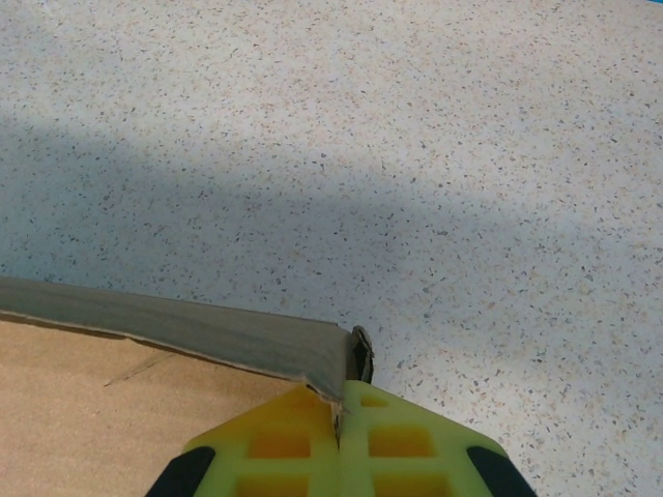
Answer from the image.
> nearer the camera? point x=636, y=369 or point x=32, y=132
Reply in plain English.
Between point x=32, y=132 and point x=636, y=369, the nearer to the camera turns out to be point x=636, y=369.
> Say the depth of point x=489, y=316. Give it in cm. Reply in plain English.
The estimated depth of point x=489, y=316 from the camera is 26.6 cm.
> distance camera point x=155, y=119
Give it in cm. Reply in plain English.
The camera is separated from point x=155, y=119 by 33.6 cm.
